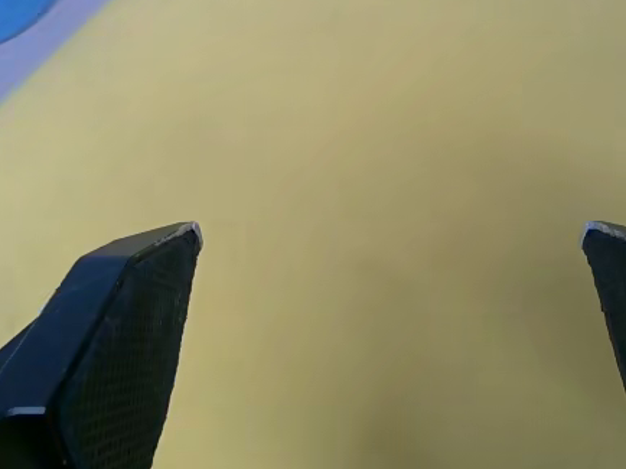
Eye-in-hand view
Looking through the camera, the spot at x=69, y=328 is about 6.3 centimeters away.
The camera sees the spot at x=139, y=285 at a depth of 7.4 centimeters.
In this image, the depth of the spot at x=117, y=391 is roughly 6.8 centimeters.
Between the spot at x=120, y=276 and the spot at x=179, y=251, the nearer to the camera turns out to be the spot at x=120, y=276.
